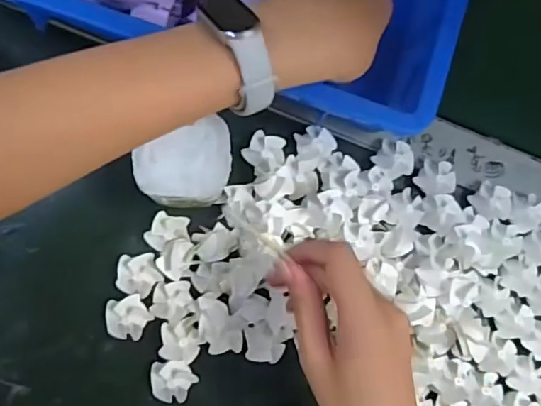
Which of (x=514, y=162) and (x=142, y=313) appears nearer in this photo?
(x=142, y=313)

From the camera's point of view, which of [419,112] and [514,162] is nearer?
[419,112]

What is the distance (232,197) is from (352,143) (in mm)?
112

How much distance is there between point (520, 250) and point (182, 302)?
0.281m

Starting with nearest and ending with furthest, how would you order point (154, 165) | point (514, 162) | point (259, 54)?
point (259, 54) < point (154, 165) < point (514, 162)

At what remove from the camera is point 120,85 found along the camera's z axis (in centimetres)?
25.7

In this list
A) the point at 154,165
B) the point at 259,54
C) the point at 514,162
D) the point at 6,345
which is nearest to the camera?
the point at 259,54

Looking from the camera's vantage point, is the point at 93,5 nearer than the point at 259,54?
No

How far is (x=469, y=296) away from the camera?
395 mm

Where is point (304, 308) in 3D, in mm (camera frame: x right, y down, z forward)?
(20, 61, 299)

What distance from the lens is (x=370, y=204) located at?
0.412m

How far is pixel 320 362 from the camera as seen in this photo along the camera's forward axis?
291mm

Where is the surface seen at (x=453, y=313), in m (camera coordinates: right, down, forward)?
(0.142, 0.086, 0.399)

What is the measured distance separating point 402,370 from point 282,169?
0.578 ft

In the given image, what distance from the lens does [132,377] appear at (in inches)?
15.88

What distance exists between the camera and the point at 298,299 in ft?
0.988

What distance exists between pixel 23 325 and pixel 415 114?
32.9cm

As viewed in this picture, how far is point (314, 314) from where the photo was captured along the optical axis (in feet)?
0.980

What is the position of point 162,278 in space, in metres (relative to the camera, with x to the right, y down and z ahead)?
(-0.082, 0.058, 0.401)

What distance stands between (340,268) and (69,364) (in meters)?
0.240

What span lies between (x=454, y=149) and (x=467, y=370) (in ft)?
0.608

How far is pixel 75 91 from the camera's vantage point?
9.96 inches

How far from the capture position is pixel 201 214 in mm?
415
